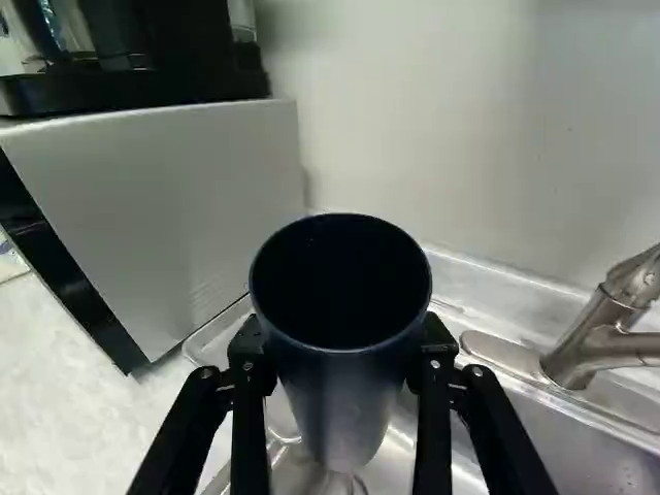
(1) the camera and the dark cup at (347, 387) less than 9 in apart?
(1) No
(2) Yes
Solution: (2)
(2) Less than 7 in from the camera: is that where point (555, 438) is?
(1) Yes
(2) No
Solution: (2)
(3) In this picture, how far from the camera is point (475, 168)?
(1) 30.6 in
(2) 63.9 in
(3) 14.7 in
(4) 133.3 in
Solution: (3)
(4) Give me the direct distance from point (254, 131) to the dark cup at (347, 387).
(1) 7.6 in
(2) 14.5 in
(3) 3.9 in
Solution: (2)
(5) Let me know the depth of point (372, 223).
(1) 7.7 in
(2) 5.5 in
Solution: (2)
